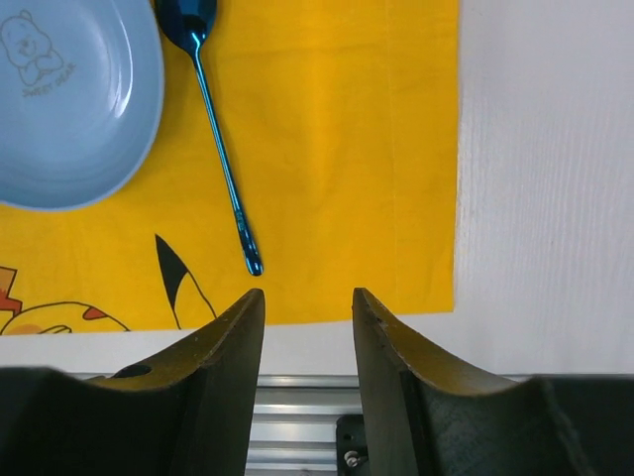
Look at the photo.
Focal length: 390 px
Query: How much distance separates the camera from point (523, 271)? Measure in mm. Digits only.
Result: 282
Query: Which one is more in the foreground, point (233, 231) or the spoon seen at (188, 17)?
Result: spoon seen at (188, 17)
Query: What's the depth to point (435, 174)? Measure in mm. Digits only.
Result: 262
